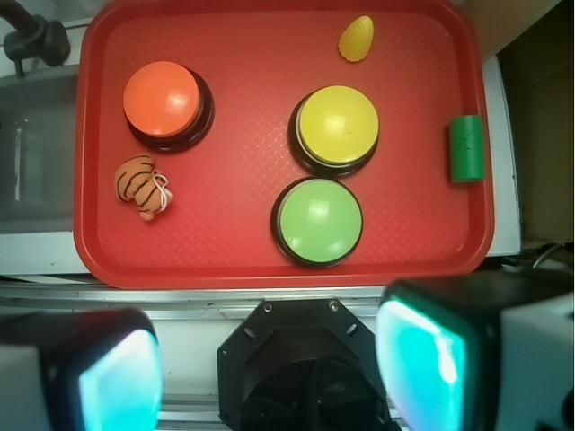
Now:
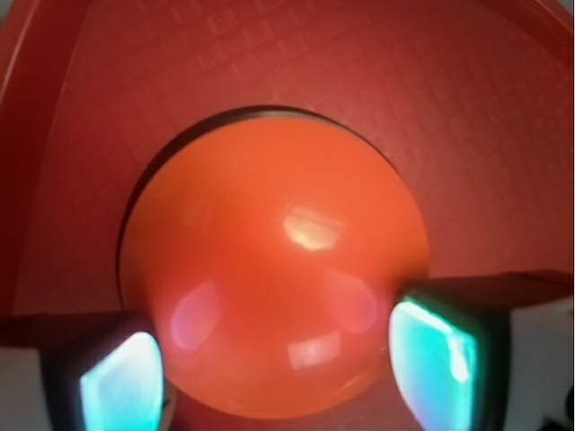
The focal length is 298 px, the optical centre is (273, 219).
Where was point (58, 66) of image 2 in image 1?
[98, 80]
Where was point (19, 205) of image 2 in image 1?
[96, 120]
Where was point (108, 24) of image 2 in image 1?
[109, 65]
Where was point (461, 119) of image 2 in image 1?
[221, 52]
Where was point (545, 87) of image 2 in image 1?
[253, 28]
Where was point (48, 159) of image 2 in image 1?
[101, 106]
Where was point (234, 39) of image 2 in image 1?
[145, 57]
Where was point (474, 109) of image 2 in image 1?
[225, 47]
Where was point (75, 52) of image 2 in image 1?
[101, 76]
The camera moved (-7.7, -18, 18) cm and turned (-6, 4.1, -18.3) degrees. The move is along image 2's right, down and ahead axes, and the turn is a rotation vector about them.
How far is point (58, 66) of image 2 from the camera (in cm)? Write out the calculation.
In image 1: (98, 80)
Lens distortion: too large to triangulate
Depth: about 8.4 cm
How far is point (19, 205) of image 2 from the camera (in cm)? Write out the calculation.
In image 1: (96, 120)
Lens distortion: too large to triangulate
Depth: about 8.5 cm
